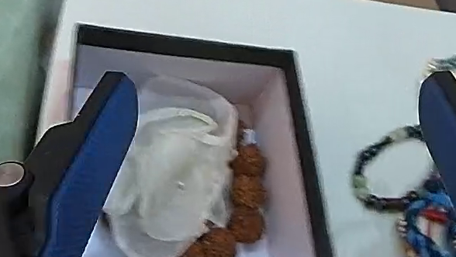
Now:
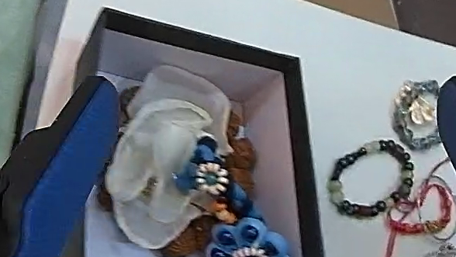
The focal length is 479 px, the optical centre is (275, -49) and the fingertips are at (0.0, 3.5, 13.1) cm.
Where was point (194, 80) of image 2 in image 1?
[189, 87]
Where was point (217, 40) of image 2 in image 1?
[206, 43]
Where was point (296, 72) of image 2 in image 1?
[292, 67]
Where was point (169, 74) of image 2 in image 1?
[162, 84]
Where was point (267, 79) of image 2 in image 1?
[267, 77]
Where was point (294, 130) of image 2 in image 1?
[298, 128]
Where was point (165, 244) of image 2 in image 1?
out of view
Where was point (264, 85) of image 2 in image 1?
[265, 83]
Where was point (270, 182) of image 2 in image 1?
[280, 186]
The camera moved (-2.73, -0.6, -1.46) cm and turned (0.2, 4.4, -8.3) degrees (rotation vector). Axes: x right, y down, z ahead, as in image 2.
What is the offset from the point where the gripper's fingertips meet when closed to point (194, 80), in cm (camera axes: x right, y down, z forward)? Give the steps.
In image 1: (189, 87)
Lens distortion: small
With the camera's turn undone = (189, 87) rotated by (-0.2, -4.4, 8.3) degrees = (131, 75)
Parallax in x = 131 - 194 = -63 px
Pixels from centre = 131 - 275 = -144 px
Depth = (focal length × move right - pixels from centre × move ahead) / parallax = (479 × (-2.73) - (-144) × (-1.46)) / (-63) = (-1307.67 - 210.24) / (-63) = -1517.91 / (-63) = 24.1 cm
Right of the camera ≈ -4.2 cm
Down from the camera ≈ 6.7 cm
From the fingertips = (right, down, depth) - fingertips = (-4.2, 6.7, 24.1) - (0.0, 3.5, 13.1) = (-4.2, 3.2, 11.0) cm
Is that point where the fingertips would close? no
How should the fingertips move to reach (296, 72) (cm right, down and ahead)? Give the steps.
In image 1: (292, 67)
Lens distortion: small
With the camera's turn undone = (292, 67) rotated by (-0.2, -4.4, 8.3) degrees = (238, 68)
Parallax in x = 238 - 296 = -58 px
Pixels from centre = 238 - 275 = -37 px
Depth = (focal length × move right - pixels from centre × move ahead) / parallax = (479 × (-2.73) - (-37) × (-1.46)) / (-58) = (-1307.67 - 54.02) / (-58) = -1361.69 / (-58) = 23.5 cm
Right of the camera ≈ 1.1 cm
Down from the camera ≈ 6.1 cm
From the fingertips = (right, down, depth) - fingertips = (1.1, 6.1, 23.5) - (0.0, 3.5, 13.1) = (1.1, 2.6, 10.4) cm
Is that point where the fingertips would close? no
